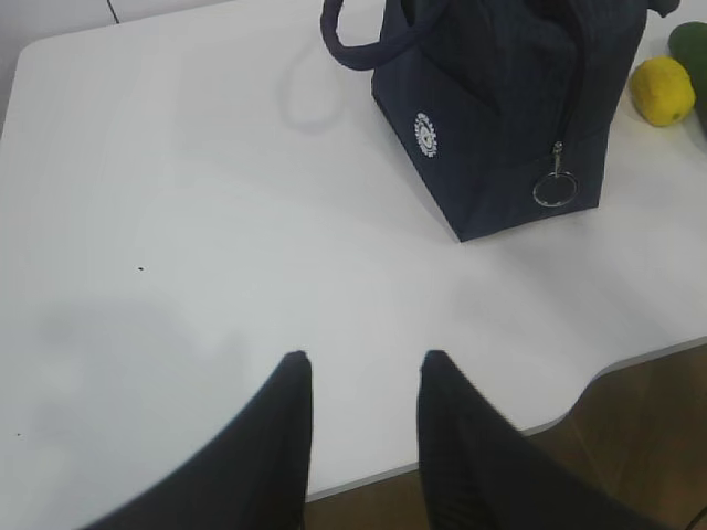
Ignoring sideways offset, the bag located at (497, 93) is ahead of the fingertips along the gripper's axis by 24.8cm.
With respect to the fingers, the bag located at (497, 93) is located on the right.
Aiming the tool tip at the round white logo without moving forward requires 5.3cm right and 0.1cm up.
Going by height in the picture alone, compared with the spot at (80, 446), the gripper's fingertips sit higher.
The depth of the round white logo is 43.0cm.
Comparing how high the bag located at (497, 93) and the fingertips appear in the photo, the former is higher.
